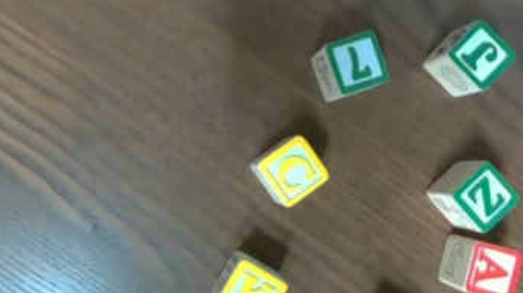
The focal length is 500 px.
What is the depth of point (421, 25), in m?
0.315
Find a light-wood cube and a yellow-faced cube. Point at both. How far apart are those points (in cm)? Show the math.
Light-wood cube: pixel (349, 60), depth ≈ 27.9 cm
Yellow-faced cube: pixel (290, 170), depth ≈ 27.5 cm
Gap across the image ≈ 6.9 cm
Depth gap = 27.9 - 27.5 = 0.4 cm
Straight-line distance = sqrt(gap across the image^2 + depth gap^2) = sqrt(6.9^2 + 0.4^2) = 6.9 cm
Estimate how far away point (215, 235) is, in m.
0.301
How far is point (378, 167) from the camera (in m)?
0.309
